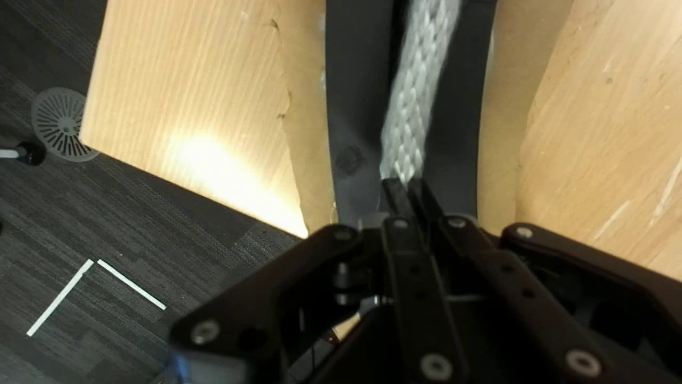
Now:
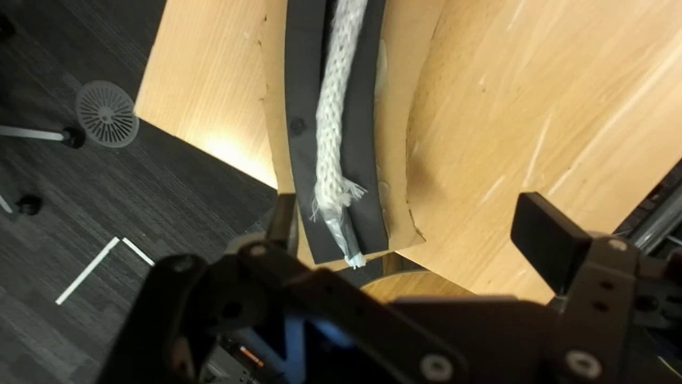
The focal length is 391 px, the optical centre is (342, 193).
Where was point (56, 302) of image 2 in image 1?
[27, 333]
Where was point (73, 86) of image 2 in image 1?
[26, 95]
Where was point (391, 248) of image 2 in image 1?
hidden
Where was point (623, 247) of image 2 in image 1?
on the gripper
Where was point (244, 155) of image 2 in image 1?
[249, 193]
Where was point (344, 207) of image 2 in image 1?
hidden
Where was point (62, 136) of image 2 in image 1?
[16, 153]
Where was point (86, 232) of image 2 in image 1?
[55, 256]
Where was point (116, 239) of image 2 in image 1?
[90, 261]
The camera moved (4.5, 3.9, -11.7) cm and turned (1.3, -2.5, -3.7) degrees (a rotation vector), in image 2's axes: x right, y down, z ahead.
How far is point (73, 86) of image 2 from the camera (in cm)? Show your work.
In image 1: (26, 95)
Lens distortion: small
Corrected for the turn = (26, 95) rotated by (-1.3, 2.5, 3.7) degrees = (61, 89)
Parallax in x = 61 - 73 = -12 px
Pixels from centre = 61 - 342 = -281 px
Depth = (focal length * move right - pixels from centre * move ahead) / parallax = (391 * 4.5 - (-281) * (-11.7)) / (-12) = (1759.5 - 3287.7) / (-12) = -1528.2 / (-12) = 127.4 cm
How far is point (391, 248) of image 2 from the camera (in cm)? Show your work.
In image 1: hidden, so can't triangulate
Estimated depth: about 32.6 cm
